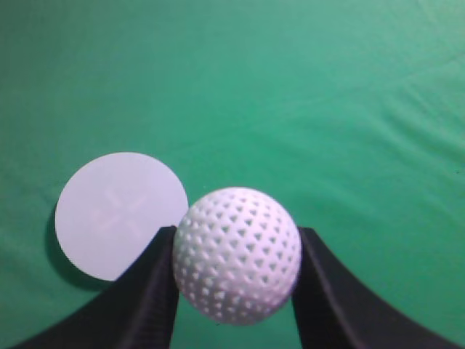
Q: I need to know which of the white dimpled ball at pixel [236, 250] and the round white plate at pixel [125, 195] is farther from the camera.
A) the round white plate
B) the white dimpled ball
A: A
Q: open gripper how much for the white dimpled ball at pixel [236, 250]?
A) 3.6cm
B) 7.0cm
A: A
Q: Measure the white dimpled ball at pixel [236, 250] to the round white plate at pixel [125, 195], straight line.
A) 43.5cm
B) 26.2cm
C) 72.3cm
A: B
